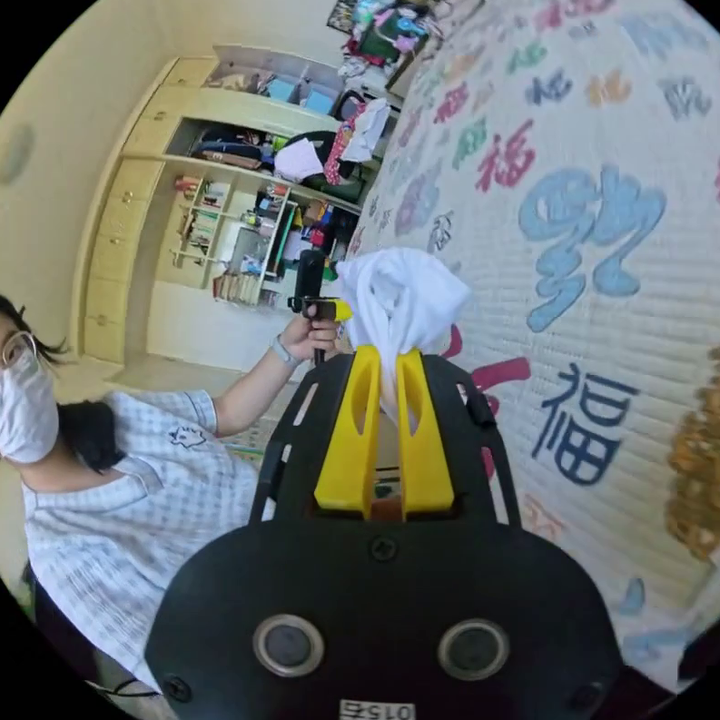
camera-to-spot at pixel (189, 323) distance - 204cm
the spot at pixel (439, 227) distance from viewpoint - 29cm
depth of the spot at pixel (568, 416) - 12cm
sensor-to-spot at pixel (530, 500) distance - 13cm
